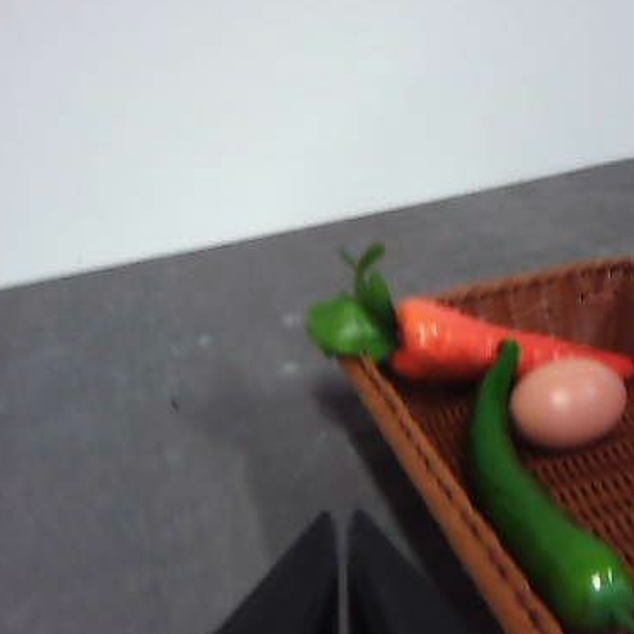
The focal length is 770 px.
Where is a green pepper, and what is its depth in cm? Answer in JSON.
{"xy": [571, 566], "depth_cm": 27.4}
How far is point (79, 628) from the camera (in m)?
0.344
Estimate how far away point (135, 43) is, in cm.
66.2
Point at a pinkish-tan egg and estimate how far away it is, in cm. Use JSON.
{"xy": [566, 401], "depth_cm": 36.9}
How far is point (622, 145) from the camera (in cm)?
84.0
